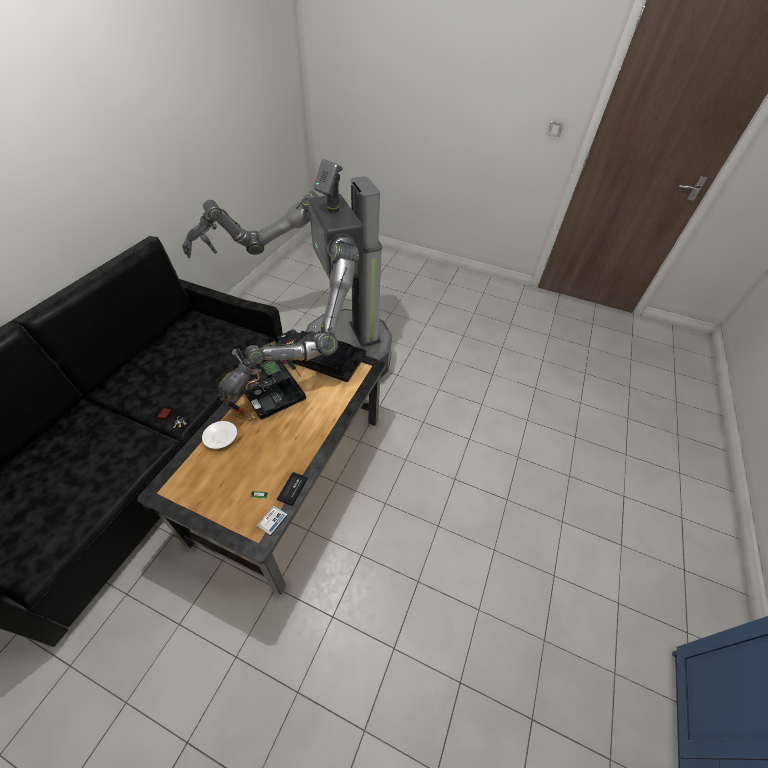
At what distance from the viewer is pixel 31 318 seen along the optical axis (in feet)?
6.115

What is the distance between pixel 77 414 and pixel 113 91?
5.169ft

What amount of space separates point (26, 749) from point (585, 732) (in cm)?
212.6

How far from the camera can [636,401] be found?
2.823 meters

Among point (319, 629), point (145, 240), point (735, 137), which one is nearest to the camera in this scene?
point (319, 629)

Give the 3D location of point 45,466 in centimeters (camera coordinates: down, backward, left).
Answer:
(37.4, -190.0, 153.6)

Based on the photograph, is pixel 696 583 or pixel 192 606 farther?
pixel 696 583

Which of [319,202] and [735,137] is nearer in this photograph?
[319,202]

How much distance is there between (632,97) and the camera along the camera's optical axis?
2556mm

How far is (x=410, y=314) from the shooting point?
3330 mm

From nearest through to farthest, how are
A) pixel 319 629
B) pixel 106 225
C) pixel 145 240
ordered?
pixel 319 629 < pixel 106 225 < pixel 145 240

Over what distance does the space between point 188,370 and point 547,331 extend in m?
2.562

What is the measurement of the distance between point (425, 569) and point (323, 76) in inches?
137.74

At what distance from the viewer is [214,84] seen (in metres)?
2.522

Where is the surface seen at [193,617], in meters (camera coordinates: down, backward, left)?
(1.039, -1.863, 0.847)

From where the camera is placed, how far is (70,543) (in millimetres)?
1683

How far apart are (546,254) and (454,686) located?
9.950ft

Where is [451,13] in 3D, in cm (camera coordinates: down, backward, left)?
(-232.4, -262.8, -42.3)

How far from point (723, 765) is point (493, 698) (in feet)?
2.452

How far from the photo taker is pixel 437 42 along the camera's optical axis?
2757mm

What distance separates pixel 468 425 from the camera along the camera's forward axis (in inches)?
103.54

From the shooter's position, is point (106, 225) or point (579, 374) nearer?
point (106, 225)

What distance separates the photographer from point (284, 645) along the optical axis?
5.931 feet
